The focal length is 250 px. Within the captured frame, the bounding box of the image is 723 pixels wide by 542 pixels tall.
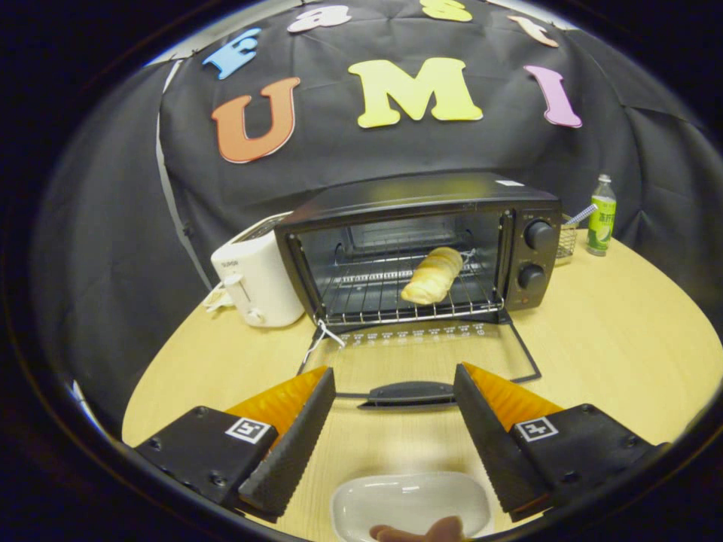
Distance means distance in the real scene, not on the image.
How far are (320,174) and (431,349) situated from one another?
0.550 meters

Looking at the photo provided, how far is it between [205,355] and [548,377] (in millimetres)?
509

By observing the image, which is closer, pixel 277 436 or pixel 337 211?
pixel 277 436

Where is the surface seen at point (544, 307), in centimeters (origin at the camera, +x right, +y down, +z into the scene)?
(26.4, 5.9, 28.3)

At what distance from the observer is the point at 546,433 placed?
46 millimetres

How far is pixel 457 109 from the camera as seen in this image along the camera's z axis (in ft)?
1.586

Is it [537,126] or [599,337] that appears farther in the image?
[537,126]

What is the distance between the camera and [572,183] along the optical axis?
49.9 centimetres

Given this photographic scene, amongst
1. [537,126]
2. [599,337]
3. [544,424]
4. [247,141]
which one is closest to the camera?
[544,424]

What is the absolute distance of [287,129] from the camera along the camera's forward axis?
559mm

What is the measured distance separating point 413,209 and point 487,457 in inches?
8.92

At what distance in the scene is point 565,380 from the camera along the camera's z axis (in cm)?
17.0

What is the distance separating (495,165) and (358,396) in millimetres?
659

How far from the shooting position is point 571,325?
235 millimetres

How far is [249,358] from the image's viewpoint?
0.326 m

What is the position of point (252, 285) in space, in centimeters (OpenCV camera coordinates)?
(-15.9, 2.2, 33.3)

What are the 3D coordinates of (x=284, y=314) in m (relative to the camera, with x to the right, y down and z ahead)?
(-0.120, 0.074, 0.362)

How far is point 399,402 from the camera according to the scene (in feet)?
0.650

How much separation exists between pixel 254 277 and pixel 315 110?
0.554m

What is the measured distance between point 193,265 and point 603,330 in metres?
1.126

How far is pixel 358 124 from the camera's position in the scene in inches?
21.25

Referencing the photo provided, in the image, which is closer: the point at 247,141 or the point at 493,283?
the point at 493,283

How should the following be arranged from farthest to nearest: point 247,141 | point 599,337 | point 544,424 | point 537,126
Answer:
point 247,141 → point 537,126 → point 599,337 → point 544,424
